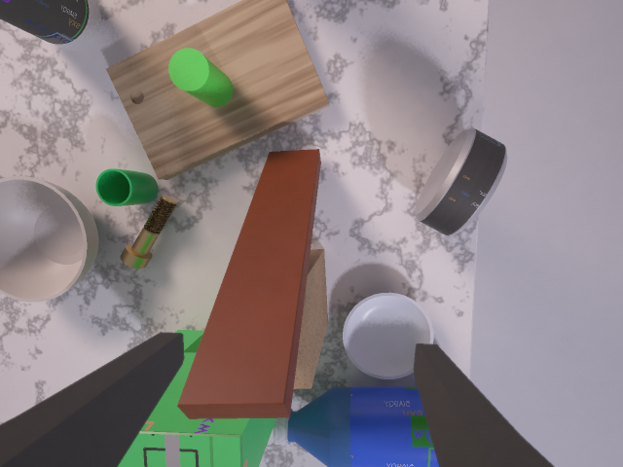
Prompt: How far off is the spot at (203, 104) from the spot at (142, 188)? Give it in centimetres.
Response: 9.5 cm.

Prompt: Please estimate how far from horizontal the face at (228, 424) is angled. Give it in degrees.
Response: 90°.

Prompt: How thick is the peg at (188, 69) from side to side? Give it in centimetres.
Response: 3.1 cm.

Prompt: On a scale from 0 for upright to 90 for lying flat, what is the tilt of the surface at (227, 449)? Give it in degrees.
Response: 90°.

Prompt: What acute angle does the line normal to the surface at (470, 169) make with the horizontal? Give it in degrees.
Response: 82°.

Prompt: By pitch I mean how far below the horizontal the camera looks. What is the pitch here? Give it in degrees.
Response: 80°.

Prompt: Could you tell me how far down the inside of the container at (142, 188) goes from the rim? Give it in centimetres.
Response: 3.6 cm.

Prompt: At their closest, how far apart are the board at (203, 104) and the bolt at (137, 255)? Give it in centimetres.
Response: 1.5 cm.

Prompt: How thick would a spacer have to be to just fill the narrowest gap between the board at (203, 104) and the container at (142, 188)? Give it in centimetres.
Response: 1.1 cm.

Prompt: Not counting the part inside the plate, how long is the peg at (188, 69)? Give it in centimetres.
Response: 5.0 cm.

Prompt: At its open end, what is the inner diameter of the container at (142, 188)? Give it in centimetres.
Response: 2.9 cm.

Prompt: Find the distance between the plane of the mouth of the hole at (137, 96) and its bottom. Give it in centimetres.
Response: 0.6 cm.

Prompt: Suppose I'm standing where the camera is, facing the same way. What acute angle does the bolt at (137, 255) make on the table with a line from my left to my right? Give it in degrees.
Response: 57°.

